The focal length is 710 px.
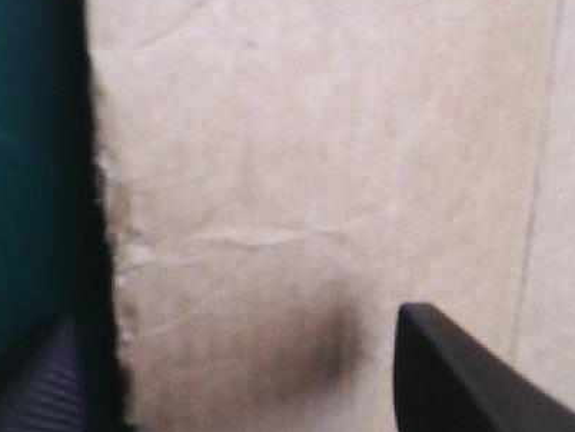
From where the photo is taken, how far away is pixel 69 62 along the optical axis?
0.118m

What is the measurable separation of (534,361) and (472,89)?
0.248 feet

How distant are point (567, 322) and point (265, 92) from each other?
106 millimetres

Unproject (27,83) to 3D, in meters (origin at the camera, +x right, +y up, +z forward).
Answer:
(-0.044, 0.023, 0.117)

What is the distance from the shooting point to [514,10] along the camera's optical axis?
138 mm

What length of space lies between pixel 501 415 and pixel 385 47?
6.6cm

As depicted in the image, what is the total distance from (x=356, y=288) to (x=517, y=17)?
0.199 feet

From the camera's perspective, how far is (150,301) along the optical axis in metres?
0.112

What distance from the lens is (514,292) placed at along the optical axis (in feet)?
0.550

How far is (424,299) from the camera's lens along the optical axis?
14.9cm

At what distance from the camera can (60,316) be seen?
0.372ft

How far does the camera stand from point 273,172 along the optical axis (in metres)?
0.118

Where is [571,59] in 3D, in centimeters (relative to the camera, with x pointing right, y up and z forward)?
(5.8, 3.3, 15.0)

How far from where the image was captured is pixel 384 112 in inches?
5.07

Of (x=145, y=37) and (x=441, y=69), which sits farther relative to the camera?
(x=441, y=69)

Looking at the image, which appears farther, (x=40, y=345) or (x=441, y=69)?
(x=441, y=69)

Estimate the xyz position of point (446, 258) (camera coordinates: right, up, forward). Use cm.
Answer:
(3.3, -0.9, 15.0)

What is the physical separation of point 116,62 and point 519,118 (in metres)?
0.087

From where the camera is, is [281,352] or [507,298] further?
[507,298]

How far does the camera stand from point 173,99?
10.5 cm

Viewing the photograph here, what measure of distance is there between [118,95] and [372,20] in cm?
4.8
